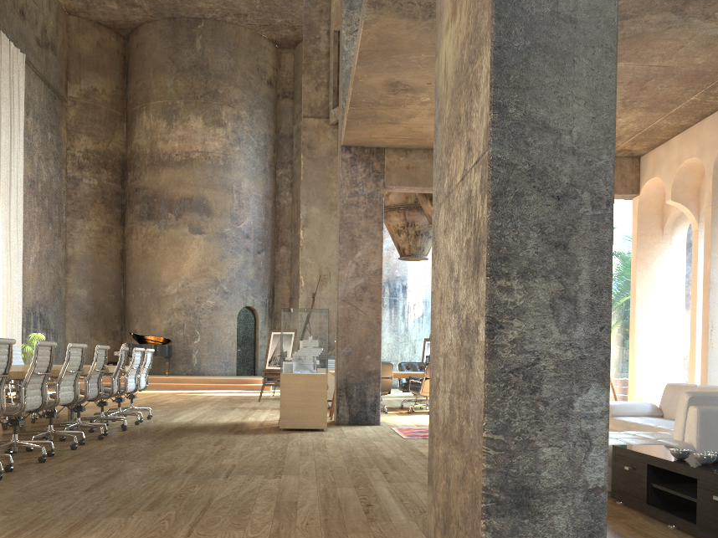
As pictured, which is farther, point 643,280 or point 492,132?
point 643,280

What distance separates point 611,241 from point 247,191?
73.7ft

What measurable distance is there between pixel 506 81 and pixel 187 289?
21598 millimetres

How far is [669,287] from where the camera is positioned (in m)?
10.6

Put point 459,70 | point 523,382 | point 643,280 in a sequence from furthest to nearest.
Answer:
point 643,280, point 459,70, point 523,382

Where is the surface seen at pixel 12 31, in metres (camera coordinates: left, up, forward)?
(8.81, 5.97, 19.81)

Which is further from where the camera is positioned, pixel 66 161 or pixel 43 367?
pixel 66 161

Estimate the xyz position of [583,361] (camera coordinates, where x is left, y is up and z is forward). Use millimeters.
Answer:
(-779, -321, 2527)

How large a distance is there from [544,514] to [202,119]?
23.0 m

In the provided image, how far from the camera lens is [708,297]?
8.66m

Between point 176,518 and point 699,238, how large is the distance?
26.7 feet

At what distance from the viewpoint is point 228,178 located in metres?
24.1

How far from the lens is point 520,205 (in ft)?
8.46

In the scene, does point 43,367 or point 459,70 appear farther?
point 43,367

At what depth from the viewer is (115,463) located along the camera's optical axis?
6.05 meters

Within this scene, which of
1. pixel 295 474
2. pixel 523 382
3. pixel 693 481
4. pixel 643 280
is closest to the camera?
pixel 523 382

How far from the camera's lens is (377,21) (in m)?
6.76

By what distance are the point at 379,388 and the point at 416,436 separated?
162 centimetres

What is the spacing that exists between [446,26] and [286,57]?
2398 centimetres

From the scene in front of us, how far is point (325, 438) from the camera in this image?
830cm

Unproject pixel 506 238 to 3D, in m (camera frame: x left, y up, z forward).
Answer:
(-0.51, 0.10, 2.56)

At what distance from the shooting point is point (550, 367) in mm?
2516

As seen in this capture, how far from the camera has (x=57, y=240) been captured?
2267 cm
